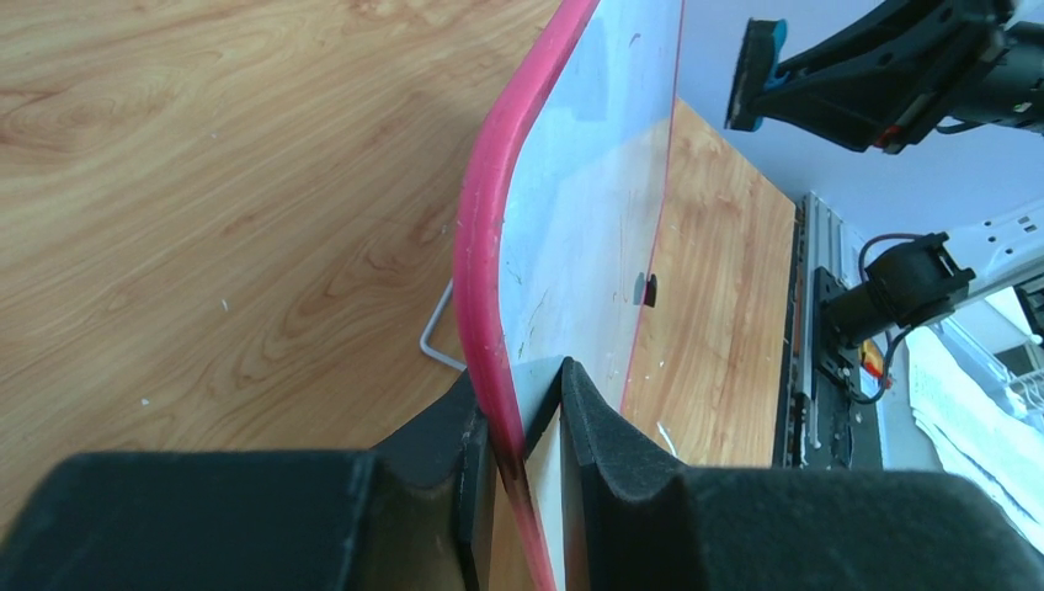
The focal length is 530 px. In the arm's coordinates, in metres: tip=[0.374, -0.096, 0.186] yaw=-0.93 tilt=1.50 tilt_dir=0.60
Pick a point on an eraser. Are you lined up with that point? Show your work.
Eraser: pixel (754, 74)
Going straight down, the gripper lands at: (528, 367)
Offset right in the picture ≈ 0.153 m
Offset up in the picture ≈ 0.248 m
Picture right, in the arm's axes = (cos(yaw), sin(yaw)) = (cos(-0.93), sin(-0.93)) = (0.598, -0.802)
Picture up, in the arm's axes = (-sin(yaw), cos(yaw)) = (0.802, 0.598)
Move = offset right × picture right + offset up × picture up = 0.153 × (0.598, -0.802) + 0.248 × (0.802, 0.598) = (0.290, 0.026) m
Target = tip + move = (0.374, -0.096) + (0.290, 0.026) = (0.664, -0.070) m
Distance to move = √(0.290² + 0.026²) = 0.291 m
Lined up (within 0.02 m)? 0.291 ≥ 0.02, so no
